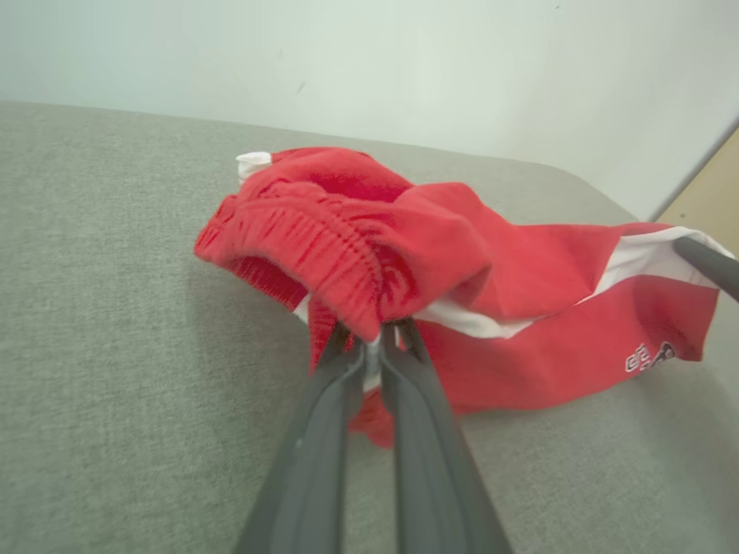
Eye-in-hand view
**Compare the depth of the surface at (282, 314) and the surface at (512, 114); which is closer to the camera?**
The surface at (282, 314)

**the surface at (638, 104) vs the surface at (613, 262), which is further away**
The surface at (638, 104)

**Between the surface at (85, 235) and the surface at (176, 400), which is further from where the shot was taken?**
The surface at (85, 235)

